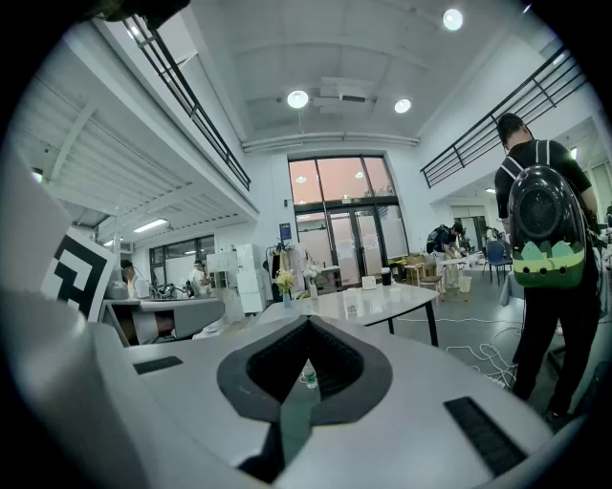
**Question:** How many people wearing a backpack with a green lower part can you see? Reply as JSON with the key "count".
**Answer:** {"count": 1}

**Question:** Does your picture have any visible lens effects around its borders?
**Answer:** Yes, the corners are dark and straight lines look curved, as with a fisheye lens.

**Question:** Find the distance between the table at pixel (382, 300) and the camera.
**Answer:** 0.9 meters.

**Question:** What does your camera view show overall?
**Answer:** It shows a wide-angle view of a bright, high-ceilinged indoor workspace with tables, several people, railings along upper levels and tall windows with a door at the far end.

